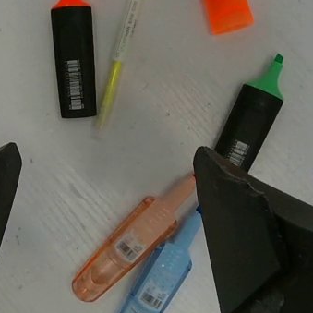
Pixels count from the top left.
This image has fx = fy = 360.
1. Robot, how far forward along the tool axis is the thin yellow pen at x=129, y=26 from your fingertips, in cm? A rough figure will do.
About 12 centimetres
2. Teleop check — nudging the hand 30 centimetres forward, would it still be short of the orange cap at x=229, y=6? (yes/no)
No
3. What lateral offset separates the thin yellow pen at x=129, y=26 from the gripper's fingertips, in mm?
Right: 11 millimetres
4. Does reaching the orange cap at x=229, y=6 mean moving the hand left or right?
Right
